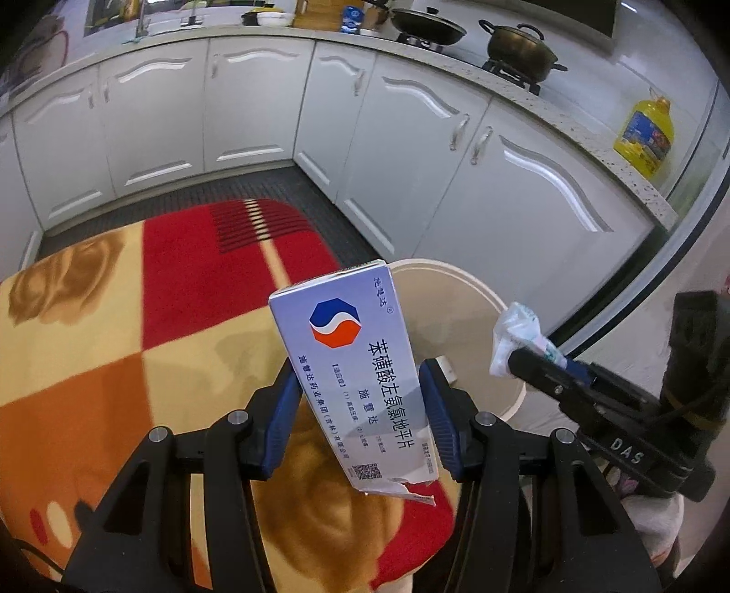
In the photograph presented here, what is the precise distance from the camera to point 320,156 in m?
1.101

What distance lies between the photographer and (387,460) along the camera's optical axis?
11.3 cm

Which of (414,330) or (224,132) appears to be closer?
(414,330)

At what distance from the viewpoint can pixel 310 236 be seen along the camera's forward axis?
0.943ft

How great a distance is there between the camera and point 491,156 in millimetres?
531

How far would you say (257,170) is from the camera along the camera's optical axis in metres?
1.245

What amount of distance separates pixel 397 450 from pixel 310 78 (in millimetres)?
1358

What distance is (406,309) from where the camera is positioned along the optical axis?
1.581 feet

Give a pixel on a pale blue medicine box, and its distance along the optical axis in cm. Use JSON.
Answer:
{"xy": [351, 365], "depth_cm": 10.2}

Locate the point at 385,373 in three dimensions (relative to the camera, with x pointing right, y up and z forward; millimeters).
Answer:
(9, -28, 103)

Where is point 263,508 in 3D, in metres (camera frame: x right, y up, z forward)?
(-0.060, -0.130, 0.130)

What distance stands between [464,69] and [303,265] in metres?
0.609

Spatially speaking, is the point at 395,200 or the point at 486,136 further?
the point at 395,200

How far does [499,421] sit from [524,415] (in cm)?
70.8

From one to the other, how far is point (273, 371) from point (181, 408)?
74 mm

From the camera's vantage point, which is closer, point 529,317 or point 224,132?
point 529,317

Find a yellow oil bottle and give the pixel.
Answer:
(645, 131)

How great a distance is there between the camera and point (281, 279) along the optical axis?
24.0cm

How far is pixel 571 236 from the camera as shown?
17.55 inches
